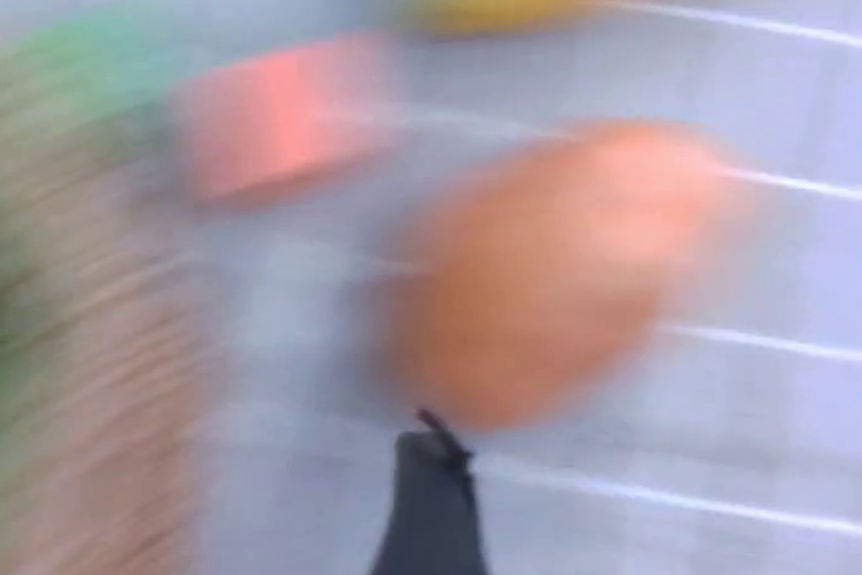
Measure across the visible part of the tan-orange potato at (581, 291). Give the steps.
Real span ~ 5.8 cm
Endpoints: (489, 168), (632, 358)
Apparent span = sqrt((632 - 489)**2 + (358 - 168)**2) = 238 px
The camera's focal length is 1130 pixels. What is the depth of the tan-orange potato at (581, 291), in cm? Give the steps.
Distance = focal length * real span / apparent span = 1130 * 5.8 / 238 = 27.5 cm
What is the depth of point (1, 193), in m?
0.219
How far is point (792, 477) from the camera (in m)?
0.311
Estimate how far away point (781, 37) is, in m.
0.347
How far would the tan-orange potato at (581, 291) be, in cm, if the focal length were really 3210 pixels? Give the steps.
Distance = focal length * real span / apparent span = 3210 * 5.8 / 238 = 78.2 cm
